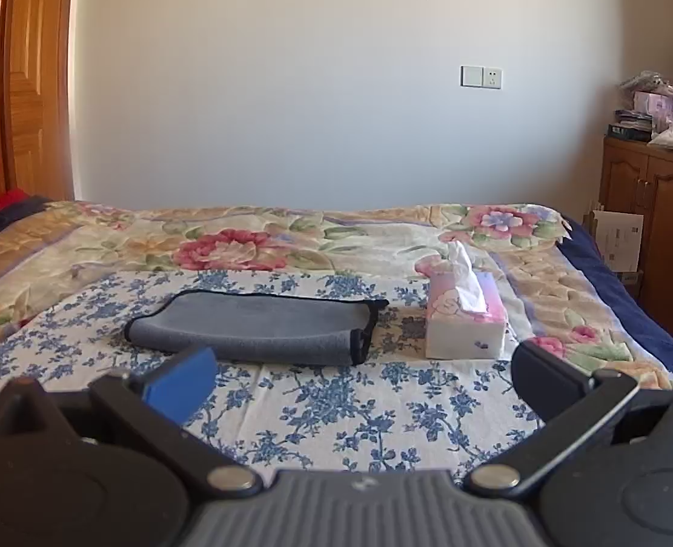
Of the pair the tissue box seen at (462, 318) and the spot at (302, 276), the one farther out is the spot at (302, 276).
Relative to the camera, the spot at (651, 25) sits at a depth of 141 centimetres.
The estimated depth of the spot at (536, 215) from the camera is 105 centimetres.
From the camera, the spot at (30, 174) is more distant than the spot at (218, 436) by 126 centimetres.
Of the spot at (174, 36) and the spot at (139, 221), the camera is farther from the spot at (174, 36).
The actual distance between the tissue box seen at (462, 318) and the spot at (139, 221) is close to 93 centimetres.
